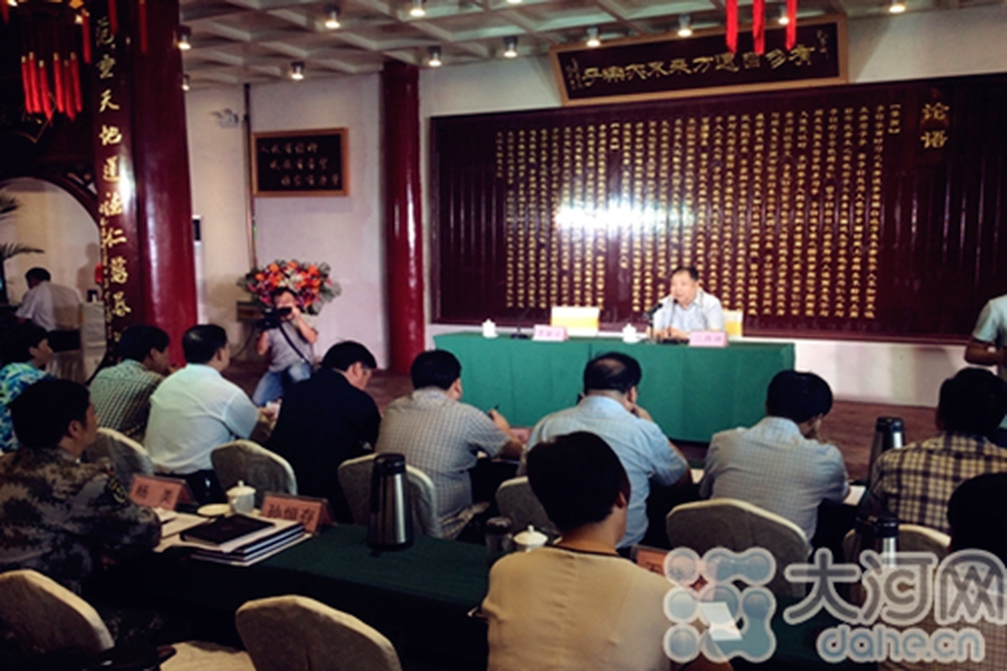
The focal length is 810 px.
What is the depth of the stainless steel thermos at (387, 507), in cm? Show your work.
Opposite edges: (390, 453), (390, 549)
Actual span across the view ≈ 24.9 cm
Apparent span = 549 − 453 = 96 px
Depth = focal length × actual span ÷ apparent span = 810 × 24.9 ÷ 96 = 210.1 cm
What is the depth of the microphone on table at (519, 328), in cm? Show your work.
Opposite edges: (525, 308), (524, 338)
Actual span across the view ≈ 20.3 cm
Apparent span = √((525 − 524)² + (338 − 308)²) = 30 px
Depth = focal length × actual span ÷ apparent span = 810 × 20.3 ÷ 30 = 548.1 cm
